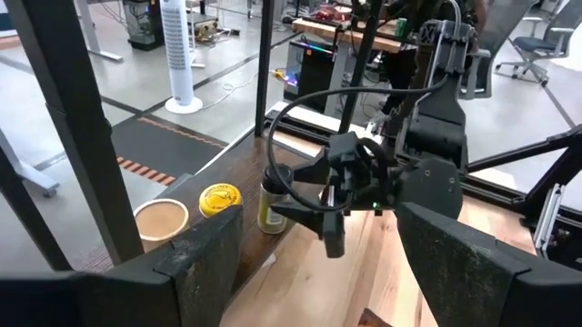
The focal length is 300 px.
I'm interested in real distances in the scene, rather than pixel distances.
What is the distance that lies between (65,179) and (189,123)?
0.934 m

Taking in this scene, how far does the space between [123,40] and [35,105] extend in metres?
1.729

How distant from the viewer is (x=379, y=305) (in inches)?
19.81

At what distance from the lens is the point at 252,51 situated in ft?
12.819

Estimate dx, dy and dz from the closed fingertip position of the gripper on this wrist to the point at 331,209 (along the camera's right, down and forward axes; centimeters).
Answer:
(3.5, 3.1, 23.2)

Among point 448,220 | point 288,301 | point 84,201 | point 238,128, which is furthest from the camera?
point 238,128

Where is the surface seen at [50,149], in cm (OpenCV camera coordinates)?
(-159.4, -11.2, 191.6)

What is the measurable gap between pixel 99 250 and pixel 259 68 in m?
0.405

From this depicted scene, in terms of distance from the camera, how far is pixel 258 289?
0.500m

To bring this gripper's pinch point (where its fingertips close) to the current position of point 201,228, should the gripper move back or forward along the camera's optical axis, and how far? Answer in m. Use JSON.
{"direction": "back", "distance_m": 0.025}

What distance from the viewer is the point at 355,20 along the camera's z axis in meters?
2.174

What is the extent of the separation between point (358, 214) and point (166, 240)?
0.463 m

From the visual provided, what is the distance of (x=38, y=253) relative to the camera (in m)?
1.336

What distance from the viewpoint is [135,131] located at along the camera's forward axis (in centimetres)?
219.4

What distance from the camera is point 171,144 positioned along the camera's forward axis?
2116 mm

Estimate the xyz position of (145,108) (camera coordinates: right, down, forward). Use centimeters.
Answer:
(-124.7, -48.9, 247.3)

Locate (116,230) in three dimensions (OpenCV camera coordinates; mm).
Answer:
(-97, 35, 161)

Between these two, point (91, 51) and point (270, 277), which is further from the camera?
point (91, 51)

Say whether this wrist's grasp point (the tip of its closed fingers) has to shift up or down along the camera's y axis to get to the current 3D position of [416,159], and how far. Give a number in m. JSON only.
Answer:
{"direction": "up", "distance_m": 0.027}

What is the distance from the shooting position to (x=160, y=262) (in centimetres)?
6.4

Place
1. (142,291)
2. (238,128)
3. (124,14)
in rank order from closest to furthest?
(142,291) → (238,128) → (124,14)

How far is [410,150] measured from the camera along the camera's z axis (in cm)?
35.4

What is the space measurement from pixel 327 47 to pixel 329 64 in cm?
12.9

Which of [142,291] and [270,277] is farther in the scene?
[270,277]

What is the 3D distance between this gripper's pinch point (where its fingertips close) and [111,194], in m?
0.109

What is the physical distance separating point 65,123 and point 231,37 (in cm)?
460.7
